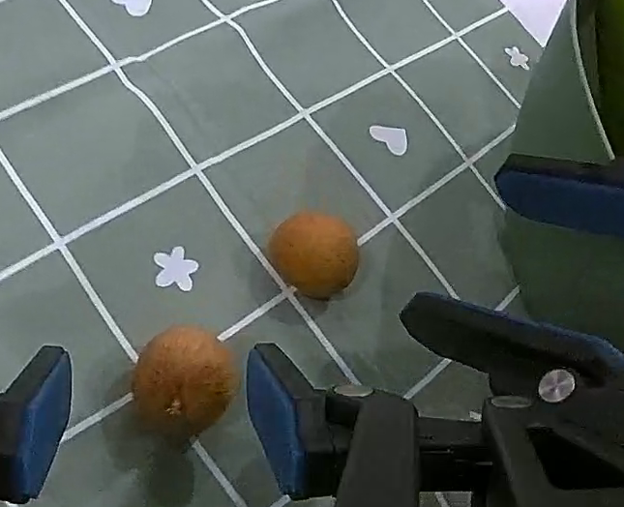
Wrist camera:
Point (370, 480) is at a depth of 8.3 cm.
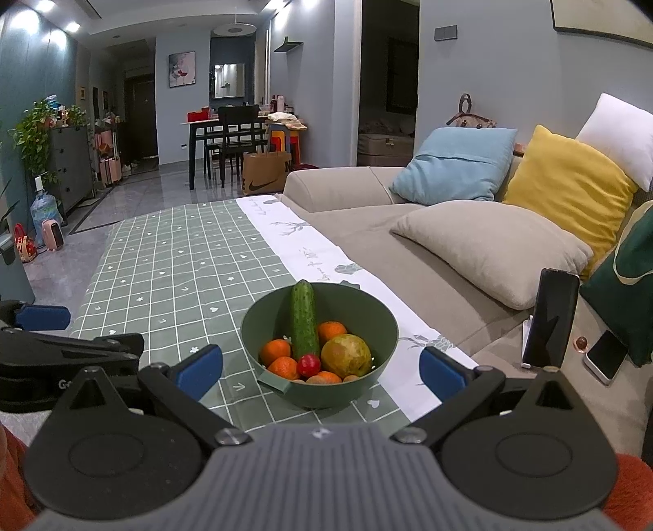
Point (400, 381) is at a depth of 38.7 cm.
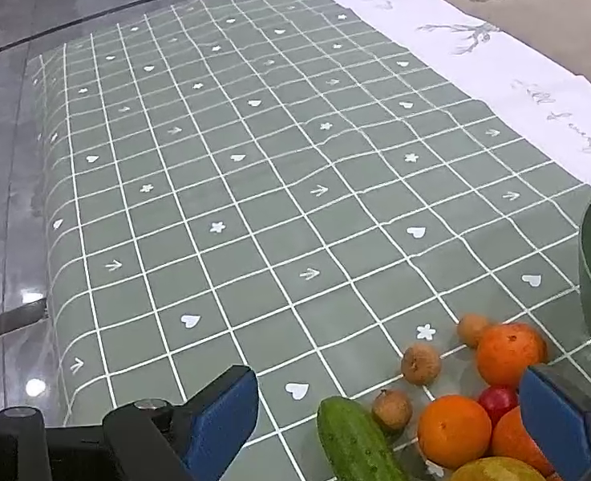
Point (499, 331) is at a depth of 36.2 cm.
